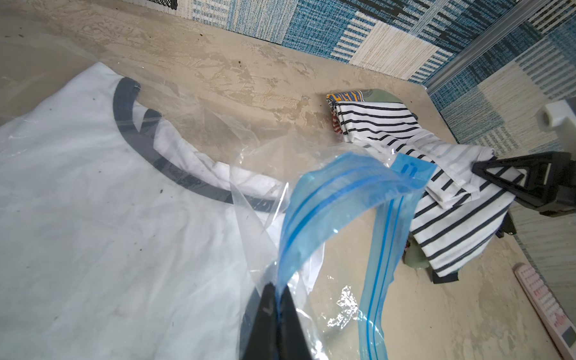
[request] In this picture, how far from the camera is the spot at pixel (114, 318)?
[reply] It's roughly 177 millimeters from the lens.
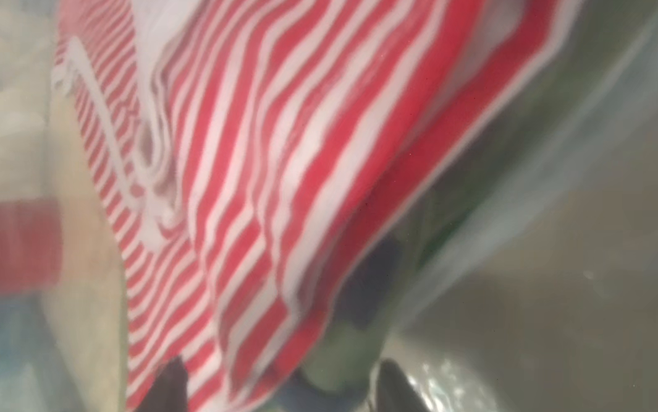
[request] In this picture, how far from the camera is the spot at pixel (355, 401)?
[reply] It's roughly 111 millimeters from the lens.
